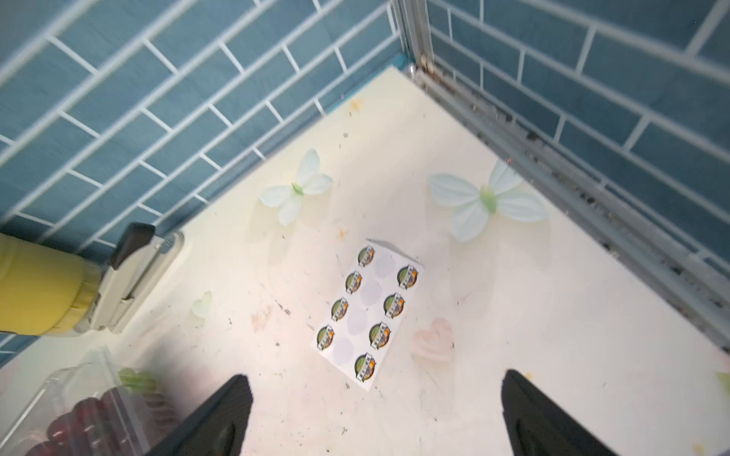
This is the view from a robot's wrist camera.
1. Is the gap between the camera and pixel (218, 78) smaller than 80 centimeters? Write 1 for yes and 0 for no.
1
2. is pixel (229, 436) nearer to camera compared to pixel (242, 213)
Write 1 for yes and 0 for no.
1
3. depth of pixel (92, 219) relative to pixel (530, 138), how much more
Pixel (92, 219) sits 8 centimeters further back.
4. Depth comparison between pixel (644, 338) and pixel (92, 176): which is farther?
Pixel (92, 176).
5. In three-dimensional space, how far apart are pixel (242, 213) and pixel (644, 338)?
Roughly 46 centimeters in a straight line.
